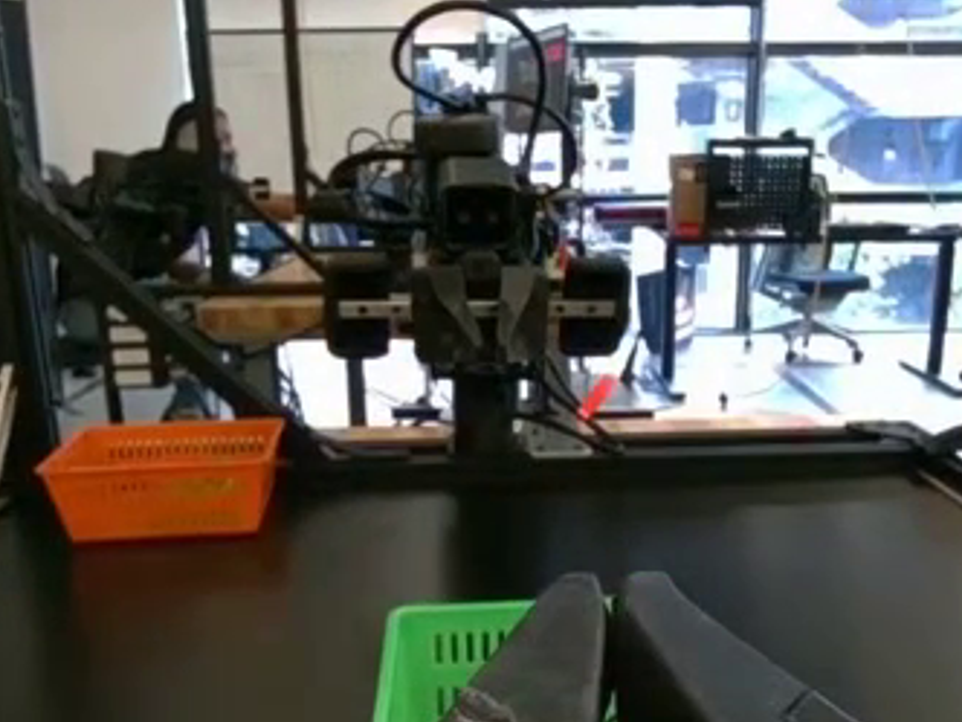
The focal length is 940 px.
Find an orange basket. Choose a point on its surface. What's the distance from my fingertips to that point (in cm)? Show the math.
Where the fingertips would meet: pixel (628, 630), depth ≈ 10.9 cm
Orange basket: pixel (146, 479), depth ≈ 63.5 cm
Forward = object depth − fingertip depth = 63.5 − 10.9 = 52.6 cm
Right of the fingertips ≈ -27.5 cm
Down from the fingertips ≈ -1.2 cm
Distance = √(forward² + right² + down²) = √(52.6² + (-27.5)² + (-1.2)²) = 59.4 cm
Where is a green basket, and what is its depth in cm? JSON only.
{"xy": [441, 642], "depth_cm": 42.0}
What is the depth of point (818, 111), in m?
3.588
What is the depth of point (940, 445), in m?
0.768
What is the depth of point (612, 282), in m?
0.587
